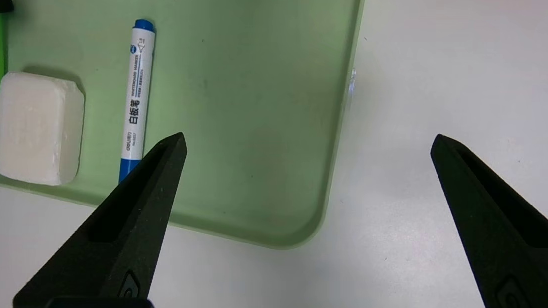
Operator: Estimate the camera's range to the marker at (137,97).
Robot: 25.1 centimeters
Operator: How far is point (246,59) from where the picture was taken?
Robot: 25.1 centimeters
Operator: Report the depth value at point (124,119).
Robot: 25.4 centimeters
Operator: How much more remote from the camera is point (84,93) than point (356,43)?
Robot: 4.0 centimeters
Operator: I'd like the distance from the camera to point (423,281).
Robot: 23.8 centimeters
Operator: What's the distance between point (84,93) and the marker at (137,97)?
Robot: 6.1 centimeters
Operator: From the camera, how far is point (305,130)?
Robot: 24.6 centimeters
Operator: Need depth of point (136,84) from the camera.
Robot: 25.0 centimeters
